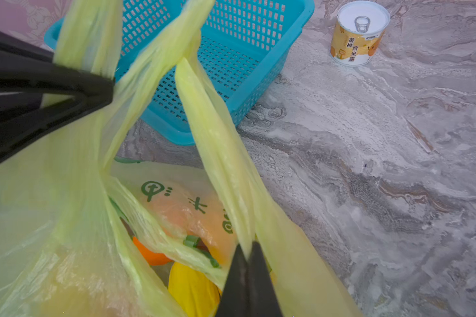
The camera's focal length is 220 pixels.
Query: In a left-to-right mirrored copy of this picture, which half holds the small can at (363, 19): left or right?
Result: left
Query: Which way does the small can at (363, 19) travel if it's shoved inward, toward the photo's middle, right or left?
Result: left
